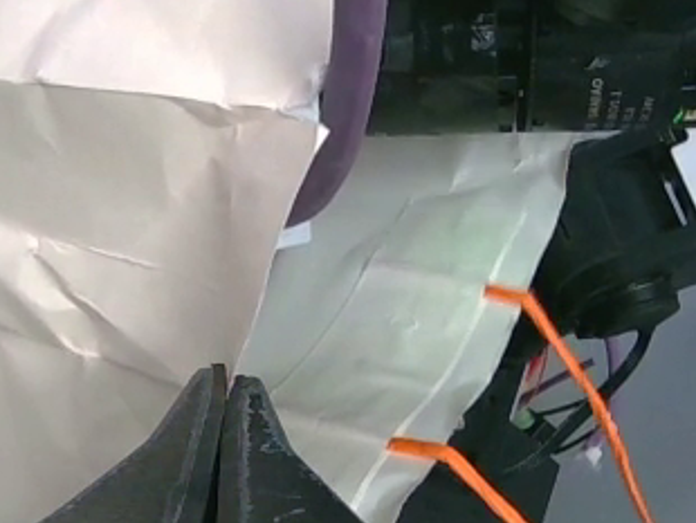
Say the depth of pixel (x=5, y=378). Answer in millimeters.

Its depth is about 175 millimeters.

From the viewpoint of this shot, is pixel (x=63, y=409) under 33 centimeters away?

yep

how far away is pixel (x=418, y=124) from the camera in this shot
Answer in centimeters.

I'd say 23.6 centimeters.

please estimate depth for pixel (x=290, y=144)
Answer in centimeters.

Around 13.2 centimeters.

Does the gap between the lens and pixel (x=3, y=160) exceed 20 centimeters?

nope

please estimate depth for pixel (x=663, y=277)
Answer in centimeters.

Roughly 40.0 centimeters from the viewpoint.

